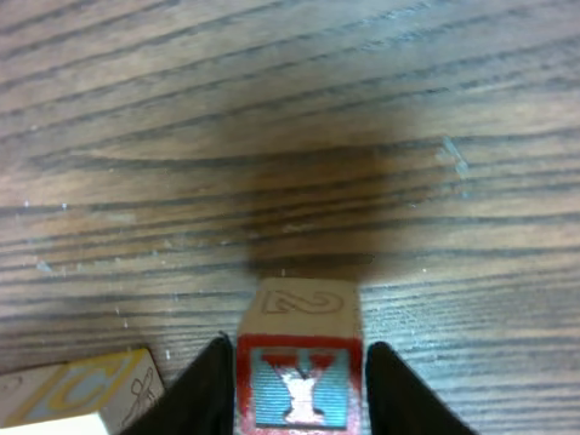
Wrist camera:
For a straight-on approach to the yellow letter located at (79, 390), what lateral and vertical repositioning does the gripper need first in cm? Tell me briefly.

Translate 6.7 cm left and 2.2 cm down.

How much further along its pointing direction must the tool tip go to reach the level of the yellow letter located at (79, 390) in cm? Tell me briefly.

About 1.0 cm.

